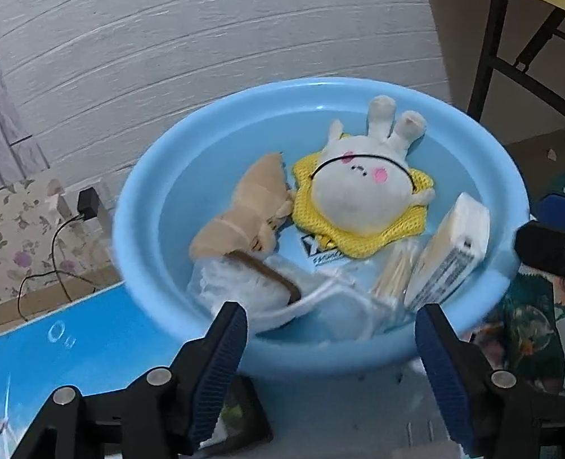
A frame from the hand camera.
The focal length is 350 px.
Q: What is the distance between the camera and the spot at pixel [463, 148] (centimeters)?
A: 22.2 cm
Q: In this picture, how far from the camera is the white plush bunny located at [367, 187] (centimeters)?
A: 24.1 cm
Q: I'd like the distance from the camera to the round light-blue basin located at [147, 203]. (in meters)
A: 0.217 m
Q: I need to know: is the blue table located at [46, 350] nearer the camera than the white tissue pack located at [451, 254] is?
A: nope
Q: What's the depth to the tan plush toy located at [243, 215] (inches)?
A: 10.0 in
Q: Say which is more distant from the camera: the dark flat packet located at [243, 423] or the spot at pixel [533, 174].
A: the spot at pixel [533, 174]
